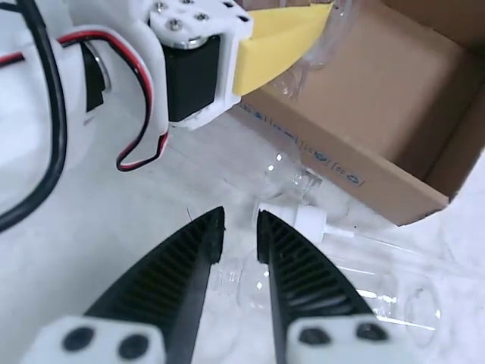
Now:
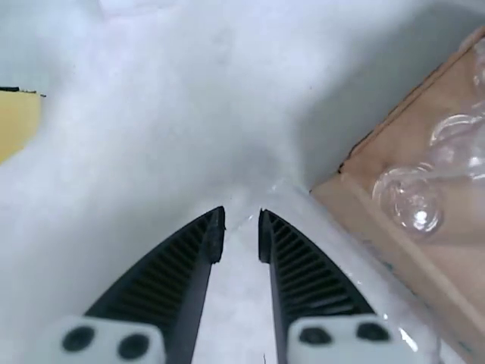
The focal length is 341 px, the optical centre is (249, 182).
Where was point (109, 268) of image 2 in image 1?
[60, 186]
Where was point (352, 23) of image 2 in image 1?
out of view
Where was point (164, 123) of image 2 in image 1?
hidden
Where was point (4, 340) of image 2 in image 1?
out of view
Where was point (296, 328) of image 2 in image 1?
on the gripper
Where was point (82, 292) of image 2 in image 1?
[40, 206]
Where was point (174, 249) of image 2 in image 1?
on the gripper
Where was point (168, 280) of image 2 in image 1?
on the gripper
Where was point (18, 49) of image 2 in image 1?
out of view
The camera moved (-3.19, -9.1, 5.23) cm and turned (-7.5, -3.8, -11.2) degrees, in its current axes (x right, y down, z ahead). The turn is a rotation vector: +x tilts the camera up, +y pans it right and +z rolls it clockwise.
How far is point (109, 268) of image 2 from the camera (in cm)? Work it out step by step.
Same point in image 1: (60, 186)
Lens distortion: small
Without the rotation = (60, 186) rotated by (7.5, 3.8, 11.2) degrees = (93, 108)
Disparity in y = 108 - 268 = -160 px
Pixels from centre = 108 - 182 = -74 px
Depth = (focal length * move down - pixels from centre * move ahead) / disparity = (341 * (-9.1) - (-74) * 5.23) / (-160) = (-3103.1 - (-387.02)) / (-160) = -2716.08 / (-160) = 17.0 cm
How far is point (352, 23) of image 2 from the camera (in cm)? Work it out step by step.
Same point in image 1: out of view, so can't triangulate
Estimated depth: about 20.1 cm
